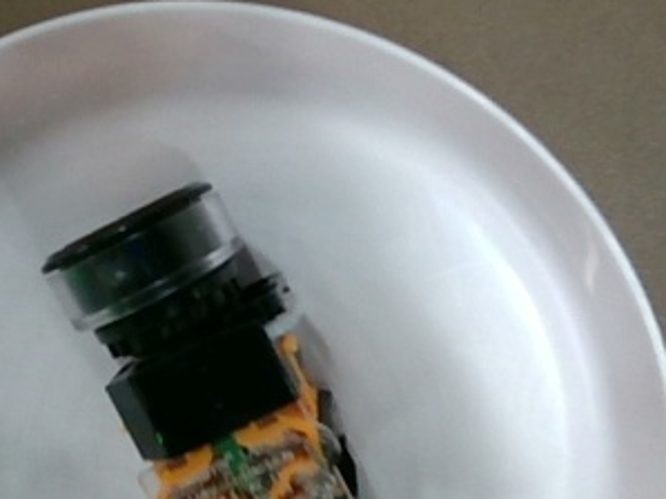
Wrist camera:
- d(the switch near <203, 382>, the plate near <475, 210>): 6cm
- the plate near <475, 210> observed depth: 17cm
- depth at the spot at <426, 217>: 17cm
